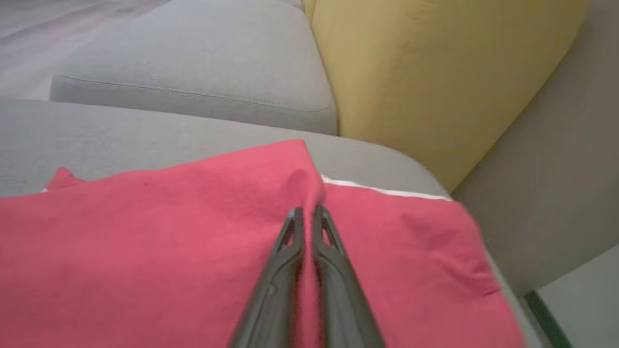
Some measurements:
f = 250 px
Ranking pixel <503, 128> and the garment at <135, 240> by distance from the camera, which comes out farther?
Pixel <503, 128>.

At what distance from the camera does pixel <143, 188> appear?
15.9 cm.

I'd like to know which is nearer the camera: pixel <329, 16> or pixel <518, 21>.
Pixel <518, 21>.

